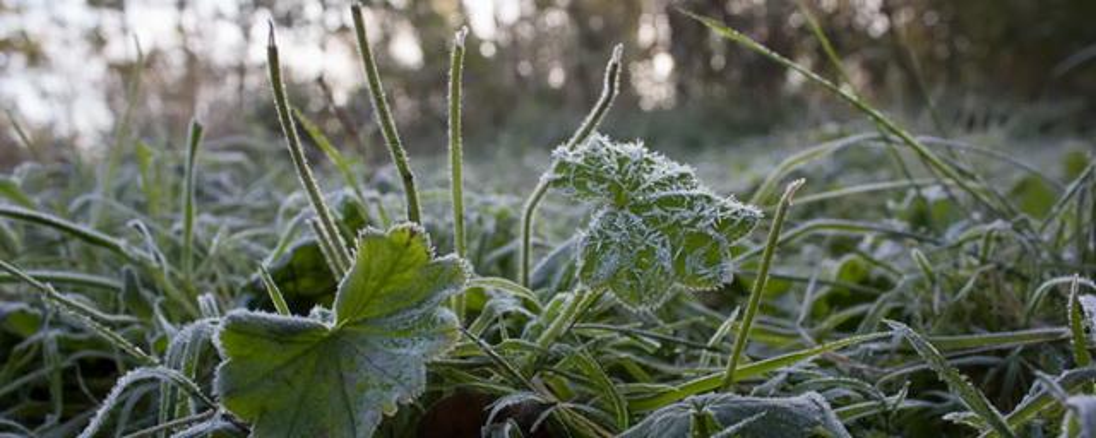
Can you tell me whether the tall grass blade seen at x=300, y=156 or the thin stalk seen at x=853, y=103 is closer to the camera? The tall grass blade is closest.
